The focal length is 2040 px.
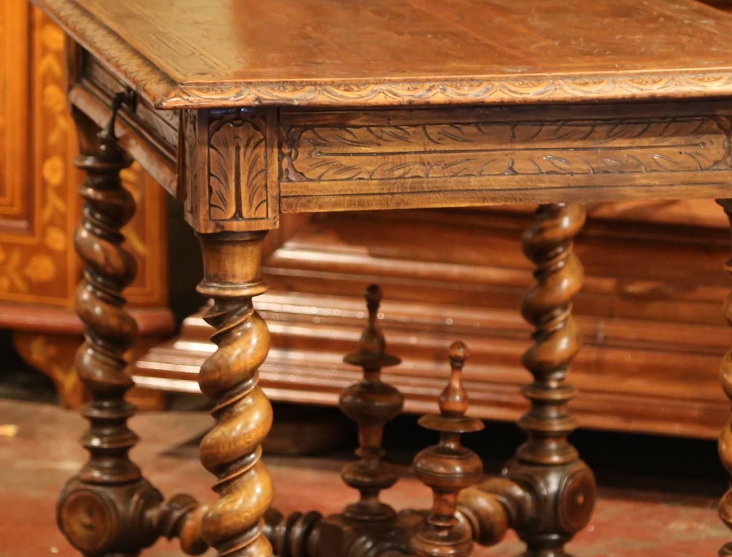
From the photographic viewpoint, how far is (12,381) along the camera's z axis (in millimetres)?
4440

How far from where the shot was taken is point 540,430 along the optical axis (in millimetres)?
3136

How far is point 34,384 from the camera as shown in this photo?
4.41m

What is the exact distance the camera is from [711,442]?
408cm

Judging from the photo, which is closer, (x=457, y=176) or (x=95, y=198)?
(x=457, y=176)

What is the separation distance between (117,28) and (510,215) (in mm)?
1325

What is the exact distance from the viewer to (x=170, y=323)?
413cm

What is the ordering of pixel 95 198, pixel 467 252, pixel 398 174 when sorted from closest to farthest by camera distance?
pixel 398 174 < pixel 95 198 < pixel 467 252

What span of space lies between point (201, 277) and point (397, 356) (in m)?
1.67

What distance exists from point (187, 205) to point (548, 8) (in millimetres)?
682

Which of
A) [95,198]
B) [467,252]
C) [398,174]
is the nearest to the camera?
[398,174]

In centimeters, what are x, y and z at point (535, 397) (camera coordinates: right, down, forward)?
(26, 18, 316)

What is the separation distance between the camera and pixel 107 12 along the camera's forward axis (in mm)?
2603

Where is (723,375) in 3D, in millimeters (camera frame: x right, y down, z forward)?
(435, 117, 2458)

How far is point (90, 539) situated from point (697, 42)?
1.21 m

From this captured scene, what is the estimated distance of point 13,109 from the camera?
4128mm

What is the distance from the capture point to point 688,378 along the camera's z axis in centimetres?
357

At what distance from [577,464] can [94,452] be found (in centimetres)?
75

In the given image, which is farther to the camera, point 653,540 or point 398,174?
point 653,540

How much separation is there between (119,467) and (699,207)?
1157 millimetres

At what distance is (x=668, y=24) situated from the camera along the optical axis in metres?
2.61

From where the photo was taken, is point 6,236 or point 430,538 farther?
point 6,236

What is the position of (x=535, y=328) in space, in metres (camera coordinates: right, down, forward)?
(0.26, 0.08, 3.17)
